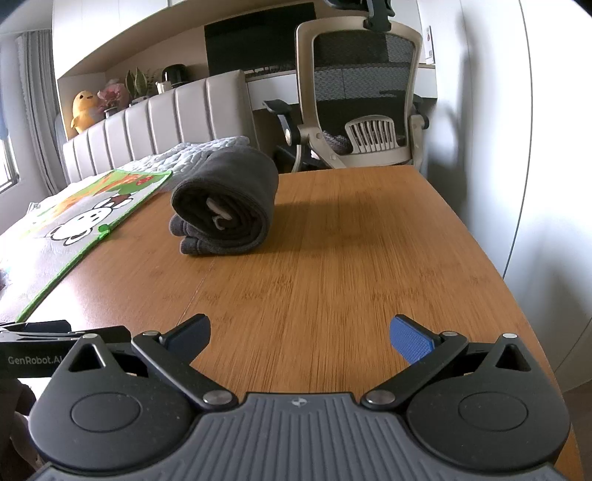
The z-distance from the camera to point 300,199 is 15.0 inches.
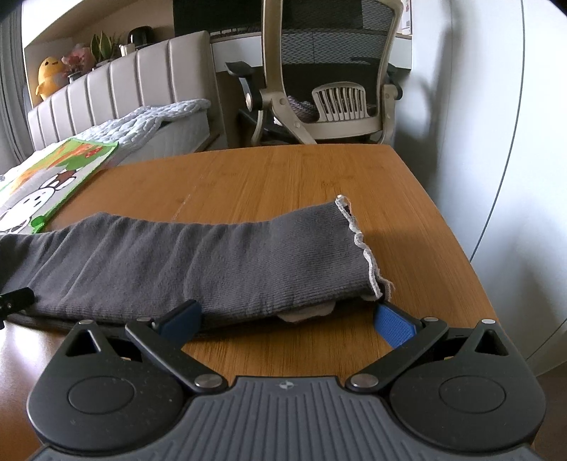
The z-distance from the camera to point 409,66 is 37.5 inches.
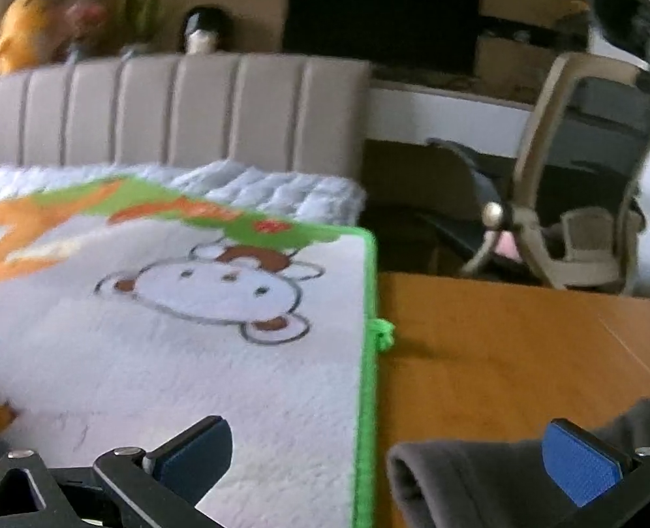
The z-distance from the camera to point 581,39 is 59.5 inches.
